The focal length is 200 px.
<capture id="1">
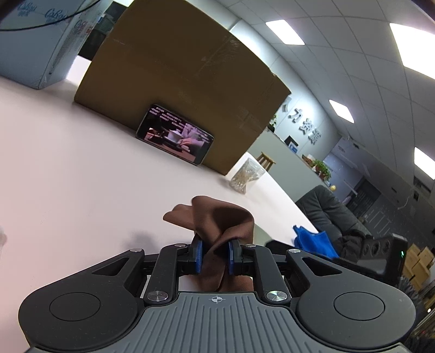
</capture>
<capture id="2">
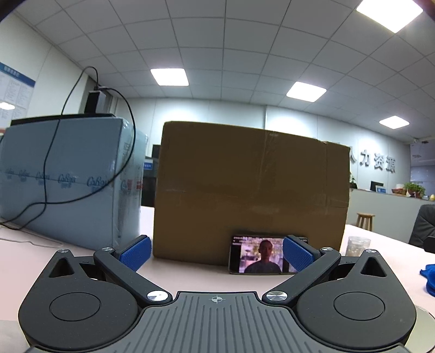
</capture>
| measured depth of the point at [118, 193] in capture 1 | 8.3 inches |
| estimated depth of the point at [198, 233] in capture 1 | 5.0 inches |
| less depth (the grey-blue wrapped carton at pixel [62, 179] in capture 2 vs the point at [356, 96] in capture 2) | the grey-blue wrapped carton at pixel [62, 179] in capture 2 |
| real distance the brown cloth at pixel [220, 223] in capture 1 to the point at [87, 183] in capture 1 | 6.1 inches |
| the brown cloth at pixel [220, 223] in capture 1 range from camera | 5.3 inches |
